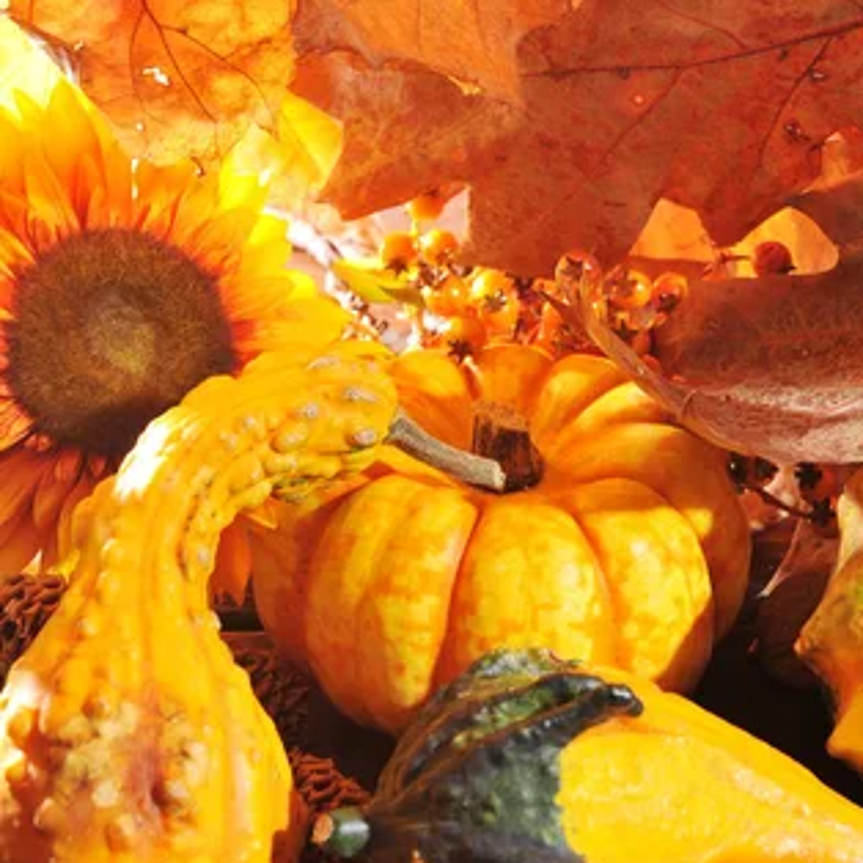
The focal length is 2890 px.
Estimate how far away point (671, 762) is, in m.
0.57
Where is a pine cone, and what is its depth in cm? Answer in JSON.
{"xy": [328, 798], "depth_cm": 59.5}
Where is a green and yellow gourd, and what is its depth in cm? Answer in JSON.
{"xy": [606, 828], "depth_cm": 55.3}
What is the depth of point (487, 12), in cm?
58.9
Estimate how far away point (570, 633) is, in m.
0.62
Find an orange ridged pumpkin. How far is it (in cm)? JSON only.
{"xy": [512, 553], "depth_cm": 62.0}
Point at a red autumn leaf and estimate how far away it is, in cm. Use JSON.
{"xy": [729, 75], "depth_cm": 59.1}
